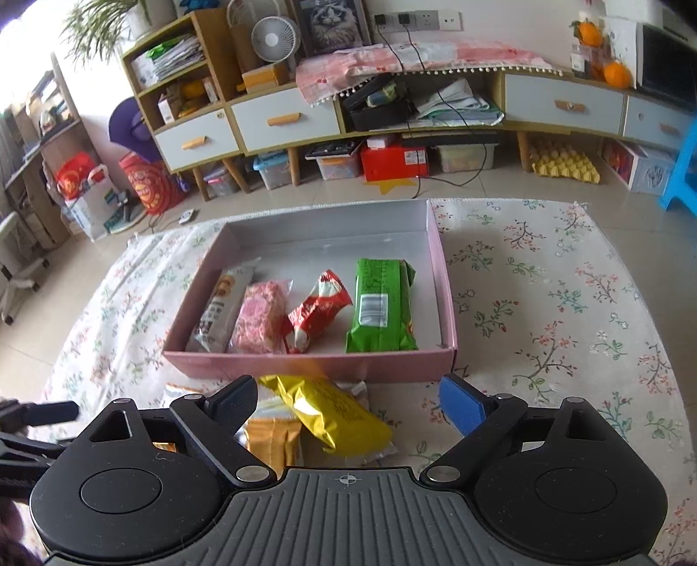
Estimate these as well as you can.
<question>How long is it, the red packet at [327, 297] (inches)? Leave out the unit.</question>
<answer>2.8</answer>
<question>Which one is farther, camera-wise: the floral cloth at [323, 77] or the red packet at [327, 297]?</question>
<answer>floral cloth</answer>
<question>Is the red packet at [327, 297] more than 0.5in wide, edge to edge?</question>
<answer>Yes.</answer>
